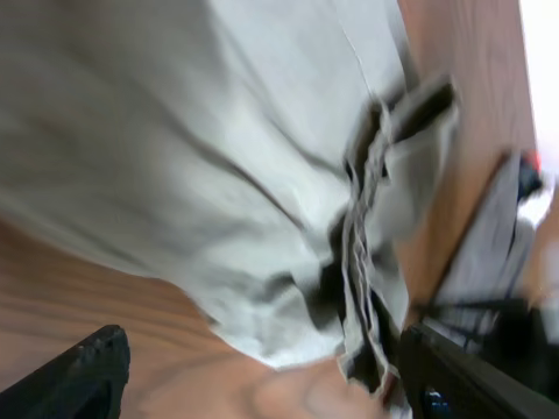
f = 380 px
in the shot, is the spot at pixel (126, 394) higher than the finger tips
no
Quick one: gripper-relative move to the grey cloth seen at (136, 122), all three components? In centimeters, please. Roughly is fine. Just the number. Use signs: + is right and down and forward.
[-6, -3, +11]
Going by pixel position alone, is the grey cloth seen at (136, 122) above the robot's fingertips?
yes
